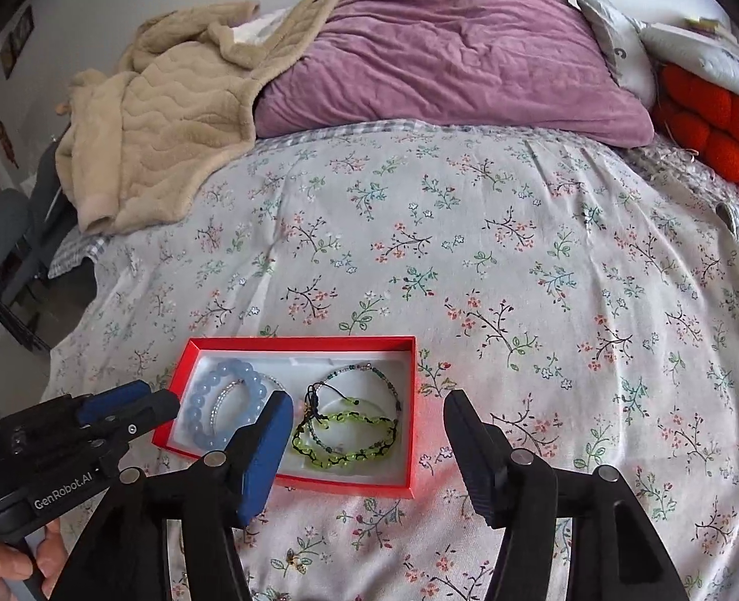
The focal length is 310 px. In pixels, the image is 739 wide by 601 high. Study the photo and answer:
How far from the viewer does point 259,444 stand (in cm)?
8.1

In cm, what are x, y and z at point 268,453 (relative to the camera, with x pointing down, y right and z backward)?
(4.6, -3.1, -8.4)

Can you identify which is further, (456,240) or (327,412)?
(456,240)

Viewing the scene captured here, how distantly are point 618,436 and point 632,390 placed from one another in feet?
0.138

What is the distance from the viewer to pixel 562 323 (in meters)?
0.226

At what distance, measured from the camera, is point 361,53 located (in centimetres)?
46.1

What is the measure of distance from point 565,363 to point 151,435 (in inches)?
14.54

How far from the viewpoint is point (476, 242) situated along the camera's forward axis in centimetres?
29.9

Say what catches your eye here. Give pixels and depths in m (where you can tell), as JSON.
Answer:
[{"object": "pale blue bead bracelet", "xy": [203, 406]}, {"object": "beige blanket", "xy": [167, 117], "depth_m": 0.535}, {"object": "dark thin bracelet", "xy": [375, 376]}, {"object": "green bead bracelet", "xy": [350, 437]}, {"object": "red jewelry box", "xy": [406, 406]}]

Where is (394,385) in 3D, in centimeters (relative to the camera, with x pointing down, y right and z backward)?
(5.3, 1.6, -19.1)

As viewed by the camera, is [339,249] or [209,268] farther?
[209,268]

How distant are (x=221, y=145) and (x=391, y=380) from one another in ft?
1.979

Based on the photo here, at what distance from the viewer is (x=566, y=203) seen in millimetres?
285

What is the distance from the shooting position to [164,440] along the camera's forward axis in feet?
0.574

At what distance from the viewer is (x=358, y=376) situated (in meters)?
0.201

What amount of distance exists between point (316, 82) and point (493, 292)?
0.515 meters

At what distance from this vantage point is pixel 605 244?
25.8cm

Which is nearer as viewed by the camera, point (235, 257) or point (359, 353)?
point (359, 353)
